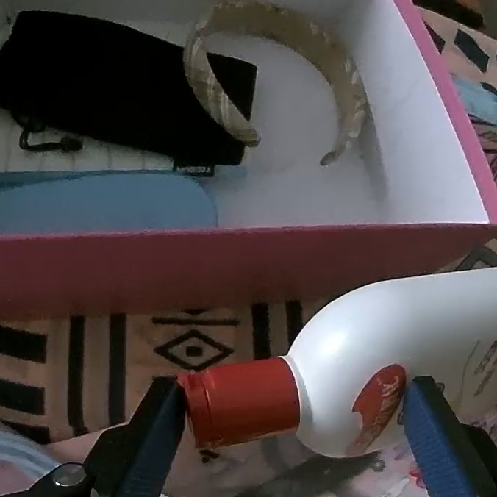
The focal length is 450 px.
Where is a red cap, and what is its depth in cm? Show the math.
Position in the image: (240, 400)
Edge pixels: (188, 414), (296, 387)
Apparent size = sqrt((296 - 188)**2 + (414 - 387)**2) = 111 px
True size ~ 2.9 cm
Depth = focal length * true size / apparent size = 450 * 2.9 / 111 = 11.8 cm
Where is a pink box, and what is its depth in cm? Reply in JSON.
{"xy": [184, 267], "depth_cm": 18.2}
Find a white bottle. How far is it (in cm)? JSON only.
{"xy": [442, 334], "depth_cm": 12.1}
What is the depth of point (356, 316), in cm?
11.9
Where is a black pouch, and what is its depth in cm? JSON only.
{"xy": [118, 84], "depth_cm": 24.6}
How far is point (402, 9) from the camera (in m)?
0.28
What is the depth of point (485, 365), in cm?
13.4
